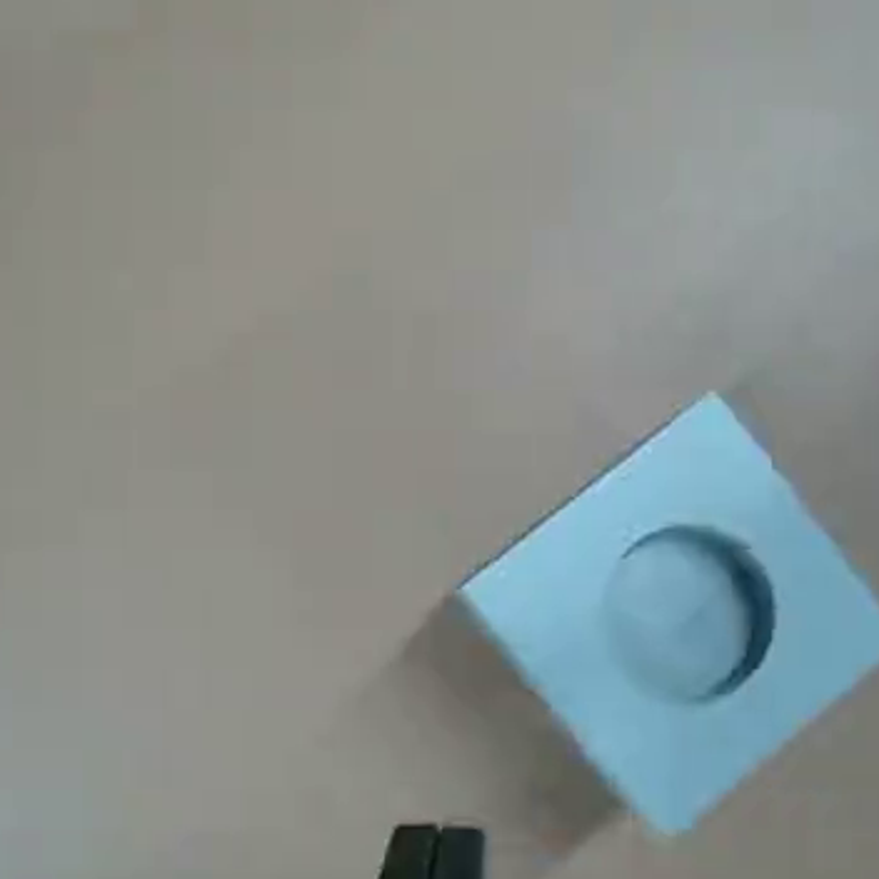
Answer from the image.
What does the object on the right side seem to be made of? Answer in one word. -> Plastic
Planning a pinch grasp on the block at (x=677, y=643): how wide is it? In metres, please. Roughly is fine. -> It measures about 0.09 m.
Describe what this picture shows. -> A light blue square block with a round hollow in its top sits on a plain greyish-beige surface, with the dark tips of a gripper at the bottom edge.
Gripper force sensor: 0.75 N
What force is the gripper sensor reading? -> The gripper force sensor reads 0.75 N.
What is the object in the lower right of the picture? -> A light blue square block
